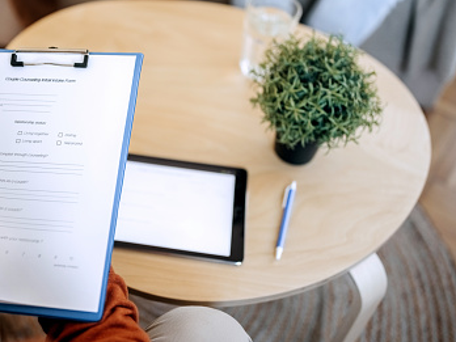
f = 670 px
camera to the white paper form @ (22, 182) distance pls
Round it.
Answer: 71 centimeters
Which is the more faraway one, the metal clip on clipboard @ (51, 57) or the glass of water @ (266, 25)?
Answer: The glass of water
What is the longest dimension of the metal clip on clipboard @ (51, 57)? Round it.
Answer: 9 centimeters
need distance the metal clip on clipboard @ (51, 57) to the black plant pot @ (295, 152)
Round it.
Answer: 35 centimeters
